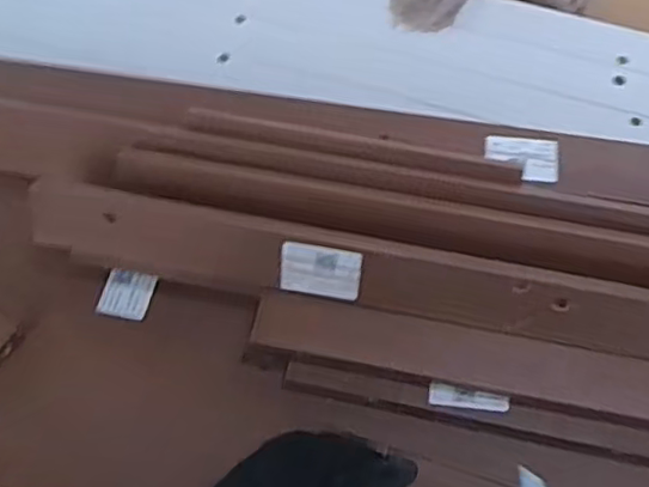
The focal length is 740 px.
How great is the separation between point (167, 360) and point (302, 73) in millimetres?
305

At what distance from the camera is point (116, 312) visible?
0.63 m

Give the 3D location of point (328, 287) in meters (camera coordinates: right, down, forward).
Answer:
(0.003, 0.034, 0.572)

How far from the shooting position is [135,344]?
0.62 m

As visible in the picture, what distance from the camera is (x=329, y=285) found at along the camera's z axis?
57.1cm

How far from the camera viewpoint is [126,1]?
2.507ft

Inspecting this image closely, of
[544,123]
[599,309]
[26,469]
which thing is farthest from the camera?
[544,123]

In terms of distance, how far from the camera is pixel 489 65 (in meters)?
0.71

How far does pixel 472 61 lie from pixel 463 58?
0.01 metres

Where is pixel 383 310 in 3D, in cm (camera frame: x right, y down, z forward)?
(4.6, 5.2, 57.2)

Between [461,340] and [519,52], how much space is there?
12.42 inches

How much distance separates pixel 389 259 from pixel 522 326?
0.369 ft

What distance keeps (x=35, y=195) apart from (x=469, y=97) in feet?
1.31

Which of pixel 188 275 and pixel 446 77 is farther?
pixel 446 77

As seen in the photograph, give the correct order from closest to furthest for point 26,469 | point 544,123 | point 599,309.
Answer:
1. point 599,309
2. point 26,469
3. point 544,123

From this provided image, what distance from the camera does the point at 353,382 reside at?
1.919 ft

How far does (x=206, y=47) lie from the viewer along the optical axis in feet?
2.42

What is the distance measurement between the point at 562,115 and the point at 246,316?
352 millimetres

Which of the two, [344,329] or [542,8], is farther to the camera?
[542,8]

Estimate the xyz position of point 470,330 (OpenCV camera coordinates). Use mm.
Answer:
(112, 67, 561)

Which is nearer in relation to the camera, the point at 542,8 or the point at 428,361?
the point at 428,361

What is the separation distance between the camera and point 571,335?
1.775ft

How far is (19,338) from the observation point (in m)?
0.62
